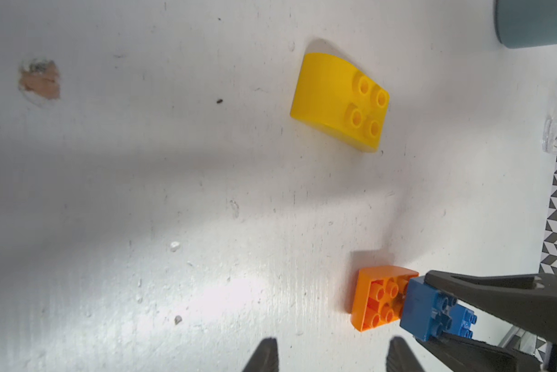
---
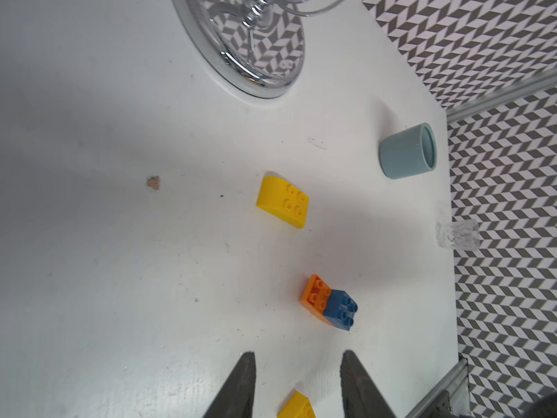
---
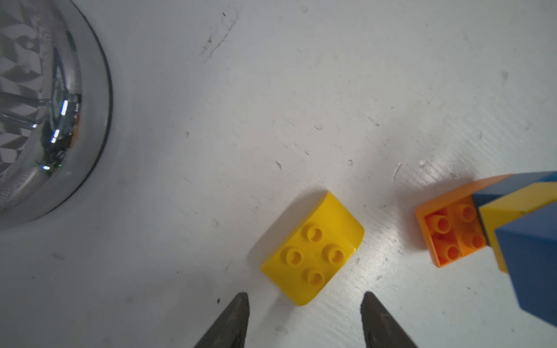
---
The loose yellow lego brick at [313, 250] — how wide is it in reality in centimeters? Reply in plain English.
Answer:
The loose yellow lego brick at [313, 250] is approximately 3.2 cm in width.
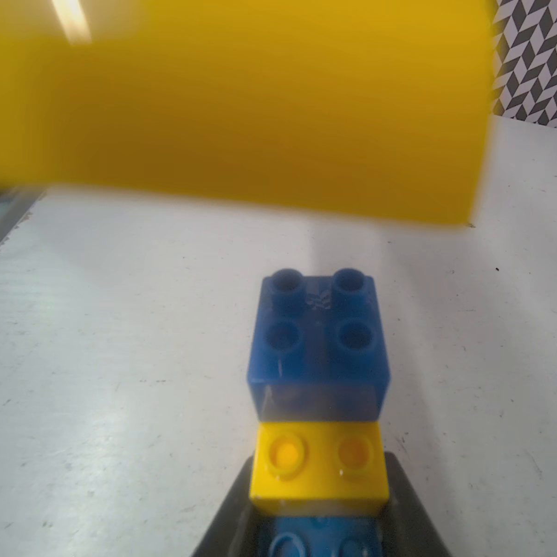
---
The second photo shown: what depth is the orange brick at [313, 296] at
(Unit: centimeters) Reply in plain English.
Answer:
In camera coordinates, the orange brick at [313, 296] has a depth of 27.1 cm.
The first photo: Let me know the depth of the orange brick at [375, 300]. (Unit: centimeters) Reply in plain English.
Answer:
Measured from the camera, the orange brick at [375, 300] is 20.1 cm away.
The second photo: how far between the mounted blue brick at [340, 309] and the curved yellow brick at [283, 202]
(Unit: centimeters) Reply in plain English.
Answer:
The straight-line distance between the mounted blue brick at [340, 309] and the curved yellow brick at [283, 202] is 13.2 cm.
